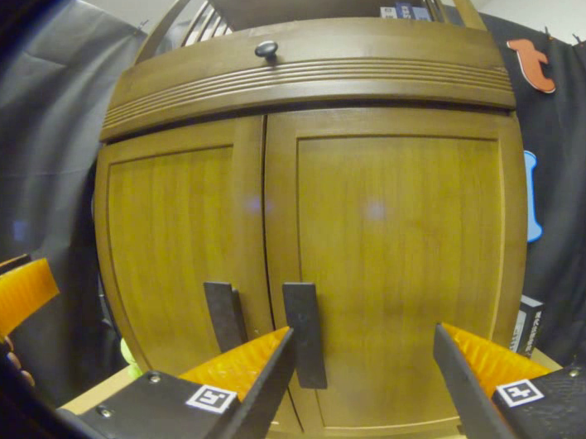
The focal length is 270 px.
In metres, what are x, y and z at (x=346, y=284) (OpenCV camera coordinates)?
(0.051, 0.074, 0.253)

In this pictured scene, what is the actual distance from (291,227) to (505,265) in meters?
0.233

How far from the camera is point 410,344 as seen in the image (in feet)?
0.788

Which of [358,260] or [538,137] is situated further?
[538,137]

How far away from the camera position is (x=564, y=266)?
1.473ft

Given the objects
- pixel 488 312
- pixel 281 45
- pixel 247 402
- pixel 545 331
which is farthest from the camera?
pixel 545 331

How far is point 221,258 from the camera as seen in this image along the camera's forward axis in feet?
0.911

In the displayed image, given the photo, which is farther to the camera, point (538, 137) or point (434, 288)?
point (538, 137)

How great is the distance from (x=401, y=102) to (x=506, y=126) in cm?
12.3

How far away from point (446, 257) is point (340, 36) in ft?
1.054

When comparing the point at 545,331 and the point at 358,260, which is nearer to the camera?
the point at 358,260

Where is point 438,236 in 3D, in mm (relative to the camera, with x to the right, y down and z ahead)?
(140, 19, 230)

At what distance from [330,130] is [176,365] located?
0.416 metres

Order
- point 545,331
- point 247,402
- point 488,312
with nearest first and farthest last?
point 247,402, point 488,312, point 545,331

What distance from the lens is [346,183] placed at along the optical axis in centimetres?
24.9

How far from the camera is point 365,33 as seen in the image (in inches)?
9.59

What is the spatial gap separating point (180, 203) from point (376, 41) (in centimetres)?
31.4

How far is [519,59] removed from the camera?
0.464 meters

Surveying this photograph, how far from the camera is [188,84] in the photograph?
30.3 centimetres

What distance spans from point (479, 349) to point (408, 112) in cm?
24.7

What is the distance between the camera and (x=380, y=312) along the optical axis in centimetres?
24.6

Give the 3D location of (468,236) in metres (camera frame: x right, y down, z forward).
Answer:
(0.172, 0.019, 0.222)

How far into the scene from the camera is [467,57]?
210mm
